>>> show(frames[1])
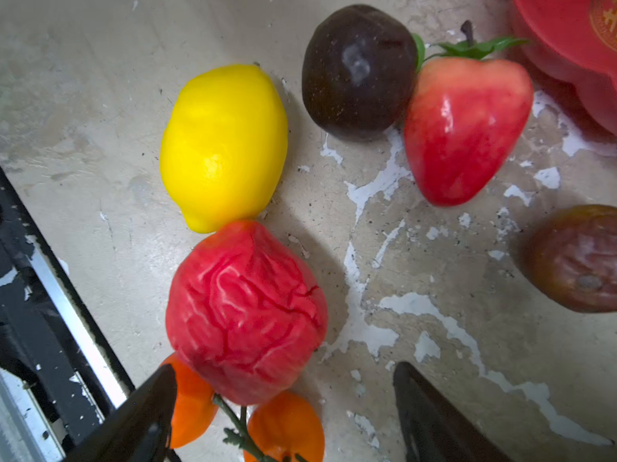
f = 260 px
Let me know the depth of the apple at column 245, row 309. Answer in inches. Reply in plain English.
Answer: It's about 4.0 inches away.
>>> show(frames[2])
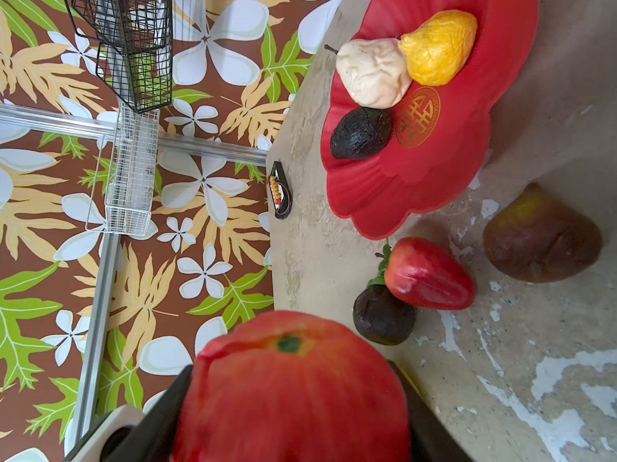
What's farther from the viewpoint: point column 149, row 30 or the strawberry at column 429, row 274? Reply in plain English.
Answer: Point column 149, row 30 is the farther one.
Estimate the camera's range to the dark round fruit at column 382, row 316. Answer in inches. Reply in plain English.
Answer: Close to 10.6 inches.
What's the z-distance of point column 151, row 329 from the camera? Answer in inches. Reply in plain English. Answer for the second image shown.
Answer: Point column 151, row 329 sits about 23.5 inches away.
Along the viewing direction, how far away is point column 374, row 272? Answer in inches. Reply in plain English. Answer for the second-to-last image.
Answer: Close to 6.7 inches.
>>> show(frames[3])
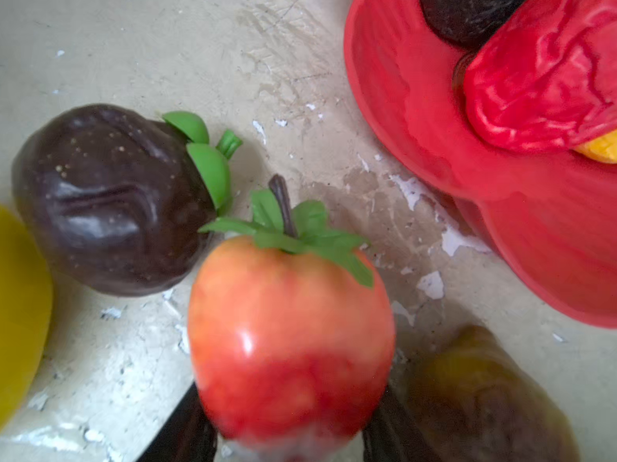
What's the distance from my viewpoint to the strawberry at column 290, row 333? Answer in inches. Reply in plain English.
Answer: Close to 2.4 inches.
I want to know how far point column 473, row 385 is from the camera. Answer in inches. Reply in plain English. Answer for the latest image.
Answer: Maybe 4.0 inches.
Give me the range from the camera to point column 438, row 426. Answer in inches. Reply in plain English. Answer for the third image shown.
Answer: Its depth is about 4.0 inches.
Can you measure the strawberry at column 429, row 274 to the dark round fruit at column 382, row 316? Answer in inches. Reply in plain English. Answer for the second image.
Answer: roughly 2.4 inches
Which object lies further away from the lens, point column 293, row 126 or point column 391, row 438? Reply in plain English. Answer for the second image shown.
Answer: Point column 293, row 126, by depth.
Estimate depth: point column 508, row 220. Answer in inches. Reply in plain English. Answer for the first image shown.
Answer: Approximately 7.1 inches.
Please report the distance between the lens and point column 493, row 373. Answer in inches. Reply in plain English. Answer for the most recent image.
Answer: Estimated at 4.0 inches.
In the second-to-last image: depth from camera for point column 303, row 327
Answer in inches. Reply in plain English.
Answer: Depth: 3.5 inches.
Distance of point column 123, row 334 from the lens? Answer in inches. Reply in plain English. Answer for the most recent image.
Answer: Looks like 4.2 inches.
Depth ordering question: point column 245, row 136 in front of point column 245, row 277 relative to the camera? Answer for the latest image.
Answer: no
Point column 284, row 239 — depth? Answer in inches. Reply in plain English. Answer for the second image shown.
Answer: Its depth is about 25.9 inches.
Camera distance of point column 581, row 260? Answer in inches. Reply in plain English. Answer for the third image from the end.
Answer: It's roughly 5.5 inches from the lens.
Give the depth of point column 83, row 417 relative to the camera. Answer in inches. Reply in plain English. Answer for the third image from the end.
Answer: Maybe 5.9 inches.
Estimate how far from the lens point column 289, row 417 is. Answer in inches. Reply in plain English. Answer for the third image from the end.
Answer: Depth: 5.4 inches.
